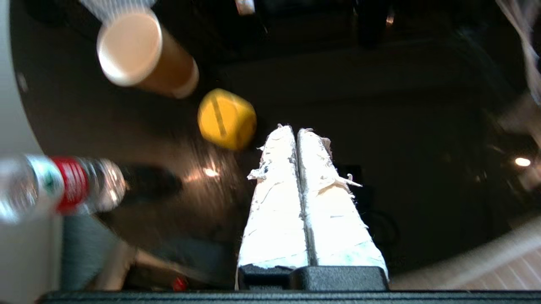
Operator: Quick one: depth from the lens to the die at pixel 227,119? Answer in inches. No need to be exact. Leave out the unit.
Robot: 12
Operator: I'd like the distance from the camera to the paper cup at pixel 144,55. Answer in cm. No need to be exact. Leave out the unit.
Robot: 30
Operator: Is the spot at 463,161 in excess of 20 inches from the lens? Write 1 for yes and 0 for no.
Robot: 0
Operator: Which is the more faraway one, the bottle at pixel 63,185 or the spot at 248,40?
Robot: spot at 248,40
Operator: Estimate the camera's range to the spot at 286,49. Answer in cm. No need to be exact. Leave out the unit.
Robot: 35
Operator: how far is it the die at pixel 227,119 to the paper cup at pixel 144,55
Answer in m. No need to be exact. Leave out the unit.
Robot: 0.12
